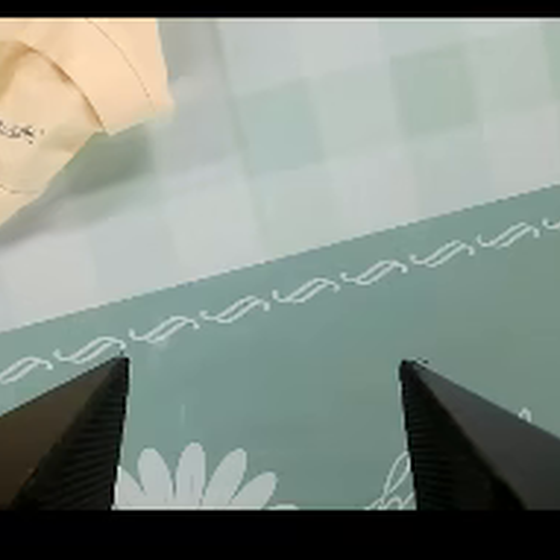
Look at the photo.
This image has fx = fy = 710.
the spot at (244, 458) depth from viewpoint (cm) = 33
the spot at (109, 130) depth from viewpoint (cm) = 26
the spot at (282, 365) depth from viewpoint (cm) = 33
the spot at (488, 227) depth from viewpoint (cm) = 34
